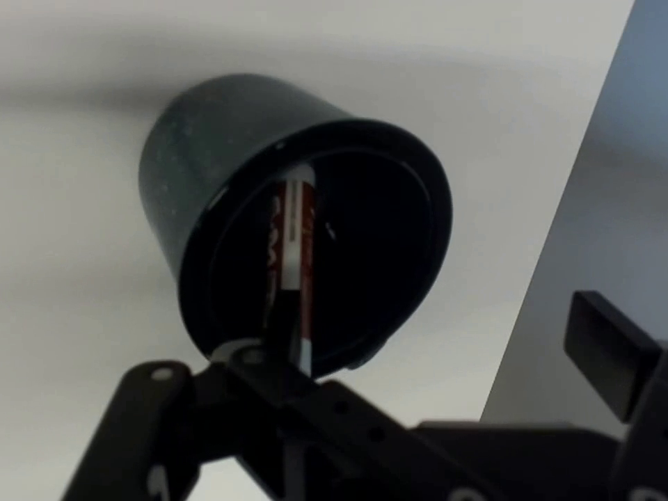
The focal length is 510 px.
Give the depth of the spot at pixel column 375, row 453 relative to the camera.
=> I'd estimate 8.0 cm.
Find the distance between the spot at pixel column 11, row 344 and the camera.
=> Maybe 22.9 cm.
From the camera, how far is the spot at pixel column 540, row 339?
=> The depth is 119.3 cm.
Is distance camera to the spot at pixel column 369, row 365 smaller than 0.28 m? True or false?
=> false
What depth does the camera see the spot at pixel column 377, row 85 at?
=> It's roughly 25.8 cm from the lens.
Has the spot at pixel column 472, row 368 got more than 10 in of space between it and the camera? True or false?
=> true
